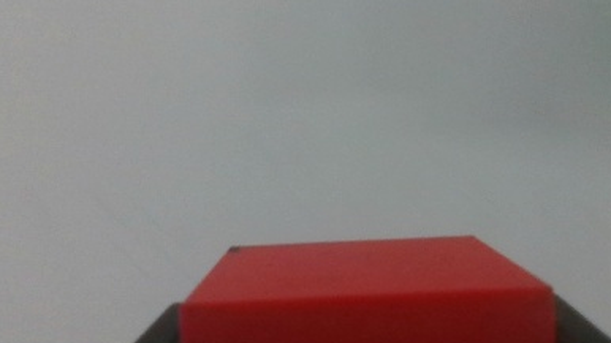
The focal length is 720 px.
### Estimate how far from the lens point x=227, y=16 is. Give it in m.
0.251

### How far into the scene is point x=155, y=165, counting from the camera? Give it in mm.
247

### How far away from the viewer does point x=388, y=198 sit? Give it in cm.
25.5

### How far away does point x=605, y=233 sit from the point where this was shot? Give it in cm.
26.2

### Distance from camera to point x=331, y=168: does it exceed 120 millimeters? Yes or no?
Yes.

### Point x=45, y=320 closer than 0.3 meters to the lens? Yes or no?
Yes.

